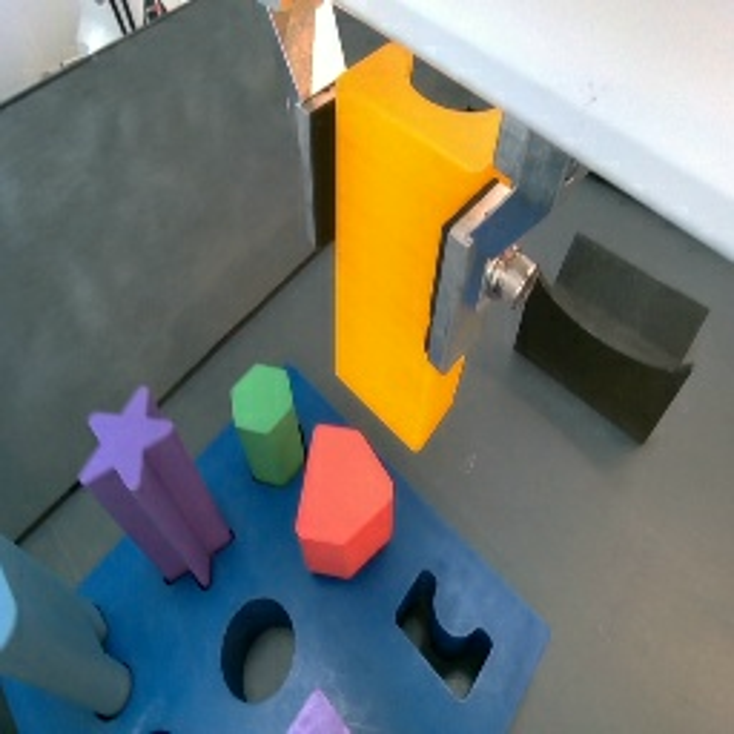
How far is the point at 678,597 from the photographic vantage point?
307 millimetres

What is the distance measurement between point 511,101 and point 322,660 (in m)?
0.244

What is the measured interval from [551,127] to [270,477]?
0.855 feet

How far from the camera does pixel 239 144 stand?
436mm

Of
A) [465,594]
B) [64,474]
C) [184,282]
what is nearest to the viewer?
[465,594]

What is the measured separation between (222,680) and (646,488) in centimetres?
32.0

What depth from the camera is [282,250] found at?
1.503ft

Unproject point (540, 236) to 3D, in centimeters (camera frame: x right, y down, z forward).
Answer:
(19.6, -10.8, 48.2)

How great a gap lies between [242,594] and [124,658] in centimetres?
7.1

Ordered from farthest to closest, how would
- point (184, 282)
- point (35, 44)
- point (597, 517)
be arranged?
point (35, 44), point (184, 282), point (597, 517)

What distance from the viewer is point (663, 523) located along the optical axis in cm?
33.1

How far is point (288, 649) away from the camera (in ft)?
0.991

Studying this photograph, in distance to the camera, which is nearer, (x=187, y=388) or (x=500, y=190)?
(x=500, y=190)

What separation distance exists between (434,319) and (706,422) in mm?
359

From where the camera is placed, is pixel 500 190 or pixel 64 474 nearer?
pixel 500 190

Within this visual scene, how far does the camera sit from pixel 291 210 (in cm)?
46.3

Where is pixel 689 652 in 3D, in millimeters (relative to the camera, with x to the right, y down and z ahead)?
(216, 138, 291)

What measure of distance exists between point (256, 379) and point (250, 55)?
0.287 m

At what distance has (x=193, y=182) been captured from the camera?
1.359ft

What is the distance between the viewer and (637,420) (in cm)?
35.2

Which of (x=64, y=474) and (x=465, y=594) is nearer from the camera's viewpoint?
(x=465, y=594)

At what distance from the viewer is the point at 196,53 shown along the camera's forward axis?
41.5 centimetres

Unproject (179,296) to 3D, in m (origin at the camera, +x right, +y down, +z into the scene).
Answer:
(-0.163, -0.050, 0.407)
